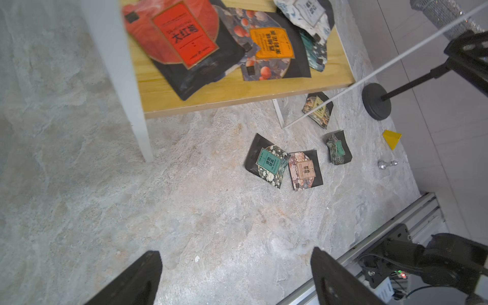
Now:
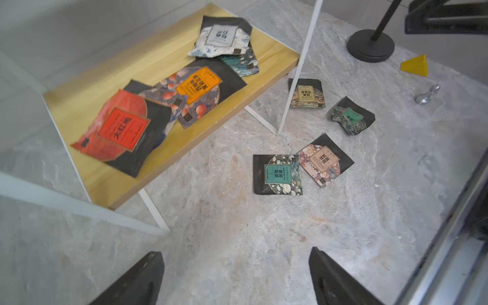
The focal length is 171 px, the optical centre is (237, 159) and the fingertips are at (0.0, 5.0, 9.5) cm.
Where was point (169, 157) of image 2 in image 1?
[220, 100]
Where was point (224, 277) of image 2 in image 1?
[190, 223]
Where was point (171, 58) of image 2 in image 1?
out of view
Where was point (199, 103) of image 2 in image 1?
[266, 64]
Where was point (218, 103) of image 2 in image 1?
[282, 77]
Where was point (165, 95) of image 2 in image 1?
[237, 29]
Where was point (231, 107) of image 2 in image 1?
[290, 88]
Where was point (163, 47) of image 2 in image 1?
out of view
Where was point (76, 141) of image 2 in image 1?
[120, 6]
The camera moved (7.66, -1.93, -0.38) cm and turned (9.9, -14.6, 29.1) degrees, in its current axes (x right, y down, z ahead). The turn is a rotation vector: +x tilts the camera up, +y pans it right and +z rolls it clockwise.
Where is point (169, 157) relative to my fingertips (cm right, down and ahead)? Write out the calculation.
Match in image 1: (220, 100)
Lens distortion: small
Corrected for the turn = (220, 100) rotated by (-9.9, 14.6, -29.1) degrees = (244, 135)
Parallax in x = 244 - 169 = 75 px
Pixels from centre = 244 - 237 = 7 px
Depth = (focal length × move right - pixels from centre × move ahead) / parallax = (171 × 7.66 - 7 × (-0.38)) / 75 = (1309.86 - (-2.66)) / 75 = 1312.52 / 75 = 17.5 cm
Right of the camera = (x - centre x) × depth / focal length = (169 - 237) × 17.5 / 171 = -7.0 cm
Down from the camera = (y - centre y) × depth / focal length = (157 - 159) × 17.5 / 171 = -0.2 cm
From the fingertips = (right, down, depth) - fingertips = (-7.0, -0.2, 17.5) - (0.0, 5.0, 9.5) = (-7.0, -5.2, 8.0) cm
Between the fingers? no
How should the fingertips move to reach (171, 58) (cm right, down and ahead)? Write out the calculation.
Match in image 1: out of view, so can't triangulate
Depth ≈ 22.8 cm
Right of the camera ≈ -8.8 cm
Down from the camera ≈ -12.7 cm
From the fingertips = (right, down, depth) - fingertips = (-8.8, -12.7, 22.8) - (0.0, 5.0, 9.5) = (-8.8, -17.7, 13.3) cm
Between the fingers? no
